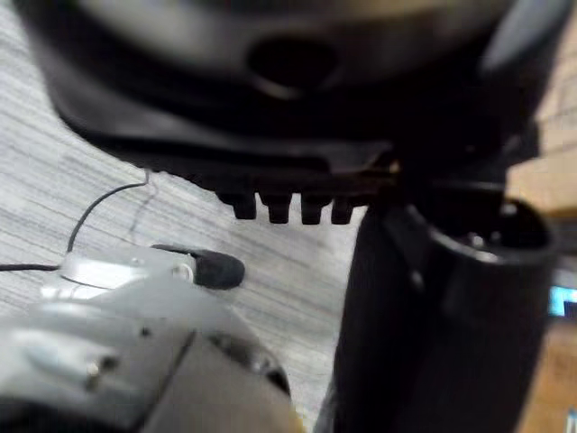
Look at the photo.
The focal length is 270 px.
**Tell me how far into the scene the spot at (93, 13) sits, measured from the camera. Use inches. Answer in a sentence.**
Judging by eye, the spot at (93, 13) is 1.6 inches from the camera.

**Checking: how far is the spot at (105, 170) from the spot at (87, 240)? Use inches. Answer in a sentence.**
Taking depth into account, the spot at (105, 170) and the spot at (87, 240) are 5.6 inches apart.

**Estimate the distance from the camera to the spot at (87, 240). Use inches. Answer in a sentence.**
The range from the camera to the spot at (87, 240) is 20.4 inches.

